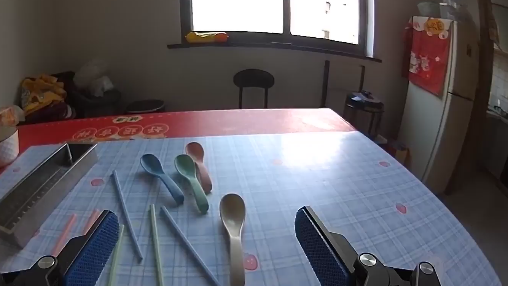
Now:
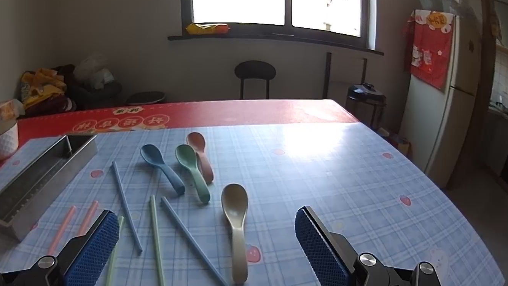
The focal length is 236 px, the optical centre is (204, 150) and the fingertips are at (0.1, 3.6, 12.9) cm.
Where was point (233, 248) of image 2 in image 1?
[231, 256]
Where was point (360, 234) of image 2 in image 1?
[356, 241]
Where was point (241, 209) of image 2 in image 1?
[239, 218]
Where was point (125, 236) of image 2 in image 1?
[126, 244]
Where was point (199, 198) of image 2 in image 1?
[198, 207]
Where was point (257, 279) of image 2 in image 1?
out of view
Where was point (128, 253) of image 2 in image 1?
[129, 260]
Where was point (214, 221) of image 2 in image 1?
[212, 229]
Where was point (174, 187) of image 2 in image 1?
[174, 197]
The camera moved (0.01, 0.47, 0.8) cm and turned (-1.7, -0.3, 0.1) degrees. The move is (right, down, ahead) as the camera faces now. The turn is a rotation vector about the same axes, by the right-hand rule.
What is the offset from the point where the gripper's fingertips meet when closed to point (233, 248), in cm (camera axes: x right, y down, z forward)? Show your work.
In image 1: (231, 256)
Lens distortion: small
Without the rotation = (231, 256) rotated by (1.7, 0.3, -0.1) degrees = (232, 248)
Shift in x = 232 - 233 = -1 px, too small to triangulate
Depth ≈ 23.7 cm
Right of the camera ≈ 3.2 cm
Down from the camera ≈ 10.5 cm
From the fingertips = (right, down, depth) - fingertips = (3.2, 10.5, 23.7) - (0.1, 3.6, 12.9) = (3.1, 6.9, 10.8) cm
Is that point where the fingertips would close? no
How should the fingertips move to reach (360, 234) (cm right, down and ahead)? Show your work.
In image 1: (356, 241)
Lens distortion: too large to triangulate
Depth ≈ 24.9 cm
Right of the camera ≈ 20.9 cm
Down from the camera ≈ 11.2 cm
From the fingertips = (right, down, depth) - fingertips = (20.9, 11.2, 24.9) - (0.1, 3.6, 12.9) = (20.8, 7.6, 12.0) cm
Is that point where the fingertips would close? no
